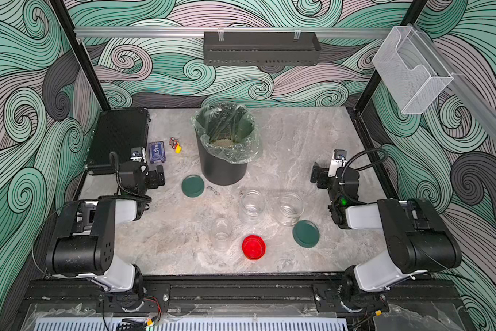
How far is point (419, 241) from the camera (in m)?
0.458
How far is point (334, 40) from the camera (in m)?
1.019
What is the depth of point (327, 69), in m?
1.122
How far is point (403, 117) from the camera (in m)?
0.991
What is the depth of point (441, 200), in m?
0.824
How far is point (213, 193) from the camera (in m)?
0.966
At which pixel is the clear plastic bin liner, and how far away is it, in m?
(229, 132), 1.009 m
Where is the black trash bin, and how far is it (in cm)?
(216, 170), 96.0 cm
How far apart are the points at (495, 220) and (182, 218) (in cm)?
85.6
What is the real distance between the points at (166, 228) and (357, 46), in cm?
97.7
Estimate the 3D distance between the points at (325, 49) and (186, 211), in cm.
81.1
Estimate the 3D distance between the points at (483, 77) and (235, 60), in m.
0.739
